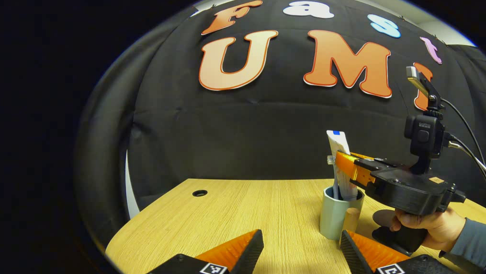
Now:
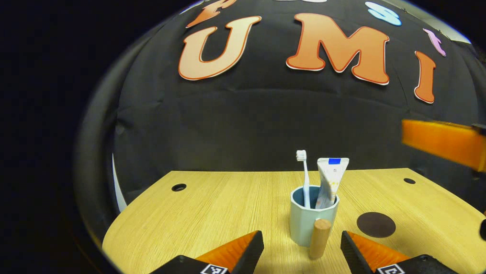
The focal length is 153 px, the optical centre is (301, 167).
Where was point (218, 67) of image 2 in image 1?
[240, 79]
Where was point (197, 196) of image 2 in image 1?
[221, 201]
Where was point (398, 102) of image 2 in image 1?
[400, 113]
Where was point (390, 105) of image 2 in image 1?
[394, 116]
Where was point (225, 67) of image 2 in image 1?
[247, 80]
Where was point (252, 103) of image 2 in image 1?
[273, 116]
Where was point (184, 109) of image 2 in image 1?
[205, 118]
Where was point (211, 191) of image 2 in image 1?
[234, 196]
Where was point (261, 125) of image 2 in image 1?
[280, 136]
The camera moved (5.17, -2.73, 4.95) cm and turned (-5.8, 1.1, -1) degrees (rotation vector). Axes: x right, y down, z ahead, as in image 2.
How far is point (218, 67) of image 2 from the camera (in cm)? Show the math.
Same point in image 1: (240, 79)
Lens distortion: too large to triangulate
Depth by eye ≈ 34.1 cm
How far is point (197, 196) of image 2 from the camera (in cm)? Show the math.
Same point in image 1: (221, 201)
Lens distortion: too large to triangulate
Depth by eye ≈ 38.1 cm
